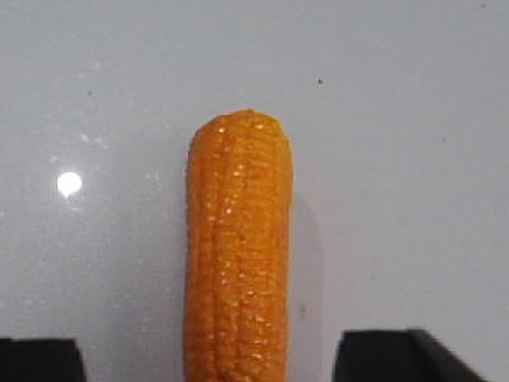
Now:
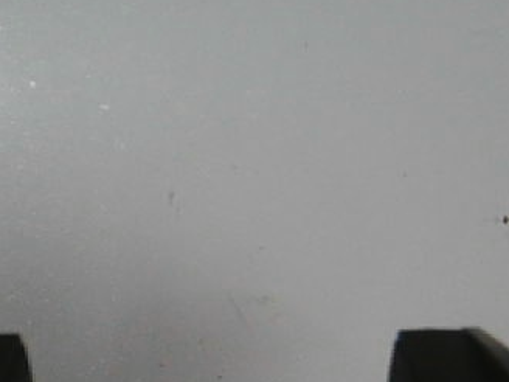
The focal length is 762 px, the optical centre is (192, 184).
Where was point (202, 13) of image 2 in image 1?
[326, 110]
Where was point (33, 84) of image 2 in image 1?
[150, 189]
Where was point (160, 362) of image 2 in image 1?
out of view
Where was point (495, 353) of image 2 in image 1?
on the gripper
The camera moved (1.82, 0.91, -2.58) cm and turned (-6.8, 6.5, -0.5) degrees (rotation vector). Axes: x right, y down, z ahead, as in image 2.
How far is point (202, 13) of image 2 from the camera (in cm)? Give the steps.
Match in image 1: (326, 110)
Lens distortion: small
With the camera's turn undone = (326, 110) rotated by (6.8, -6.5, 0.5) degrees = (241, 20)
Parallax in x = 241 − 202 = 39 px
Pixels from centre = 241 − 192 = 49 px
Depth = (focal length × move right − pixels from centre × move ahead) ÷ parallax = (762 × 1.82 − 49 × (-2.58)) ÷ 39 = (1386.84 − (-126.42)) ÷ 39 = 1513.26 ÷ 39 = 38.8 cm
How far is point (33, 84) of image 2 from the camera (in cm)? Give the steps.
Match in image 1: (150, 189)
Lens distortion: small
With the camera's turn undone = (150, 189) rotated by (6.8, -6.5, 0.5) degrees = (62, 97)
Parallax in x = 62 − 33 = 29 px
Pixels from centre = 62 − 192 = -130 px
Depth = (focal length × move right − pixels from centre × move ahead) ÷ parallax = (762 × 1.82 − (-130) × (-2.58)) ÷ 29 = (1386.84 − 335.4) ÷ 29 = 1051.44 ÷ 29 = 36.3 cm
